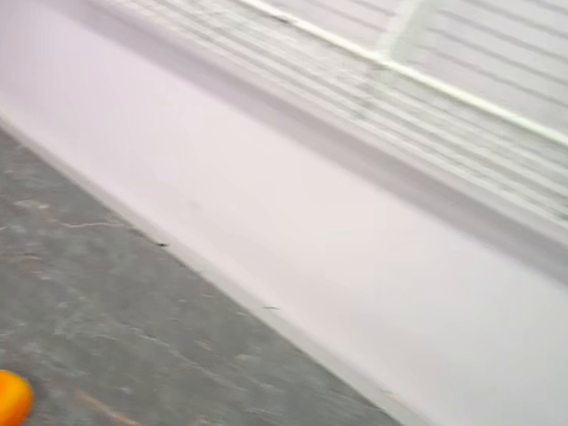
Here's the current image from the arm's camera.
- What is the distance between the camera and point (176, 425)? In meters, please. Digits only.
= 0.423
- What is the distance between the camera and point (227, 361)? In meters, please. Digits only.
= 0.495
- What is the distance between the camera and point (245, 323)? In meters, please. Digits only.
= 0.540
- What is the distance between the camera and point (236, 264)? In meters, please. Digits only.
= 0.581
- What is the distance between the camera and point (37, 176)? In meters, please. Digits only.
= 0.580
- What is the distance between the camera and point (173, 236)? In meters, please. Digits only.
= 0.593
